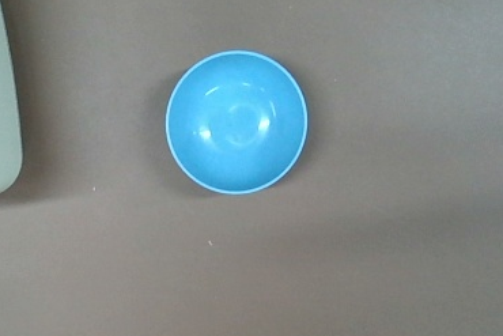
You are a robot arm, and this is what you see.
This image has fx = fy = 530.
Prompt: How wide is the blue bowl at 238,106 from the gripper's point of view (m)? Digits only.
Response: 0.138

Prompt: Please report the distance between the lens and the blue bowl at 238,106. (in m) Digits only.
Response: 0.538

